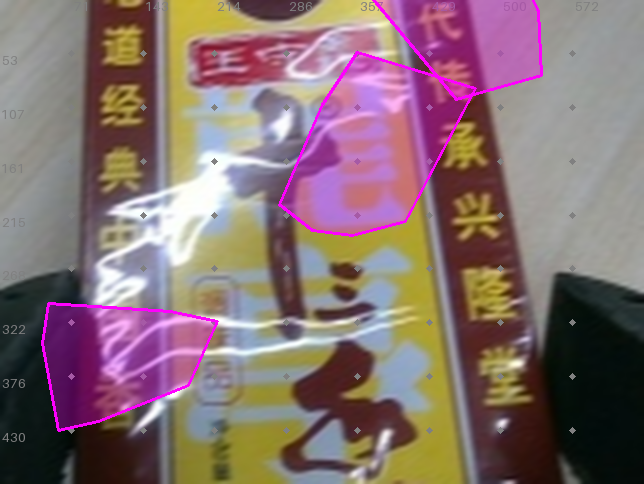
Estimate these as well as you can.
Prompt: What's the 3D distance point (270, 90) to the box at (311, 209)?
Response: 20 mm

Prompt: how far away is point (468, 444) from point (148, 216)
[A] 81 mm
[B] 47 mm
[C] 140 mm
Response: [B]

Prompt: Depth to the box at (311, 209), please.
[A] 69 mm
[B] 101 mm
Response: [B]

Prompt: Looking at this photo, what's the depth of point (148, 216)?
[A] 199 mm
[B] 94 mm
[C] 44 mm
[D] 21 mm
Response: [B]

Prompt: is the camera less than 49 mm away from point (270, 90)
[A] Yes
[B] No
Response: [B]

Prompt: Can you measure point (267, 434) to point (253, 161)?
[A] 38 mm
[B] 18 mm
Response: [A]

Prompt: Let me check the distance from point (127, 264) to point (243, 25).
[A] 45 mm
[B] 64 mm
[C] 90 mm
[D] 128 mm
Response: [A]

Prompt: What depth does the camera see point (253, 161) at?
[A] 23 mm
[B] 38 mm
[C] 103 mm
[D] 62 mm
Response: [C]

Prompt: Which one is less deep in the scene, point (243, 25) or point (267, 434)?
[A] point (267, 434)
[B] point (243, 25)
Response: [A]

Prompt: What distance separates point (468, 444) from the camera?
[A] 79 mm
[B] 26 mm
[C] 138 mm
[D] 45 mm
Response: [A]

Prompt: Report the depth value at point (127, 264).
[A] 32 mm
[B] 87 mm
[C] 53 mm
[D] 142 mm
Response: [B]

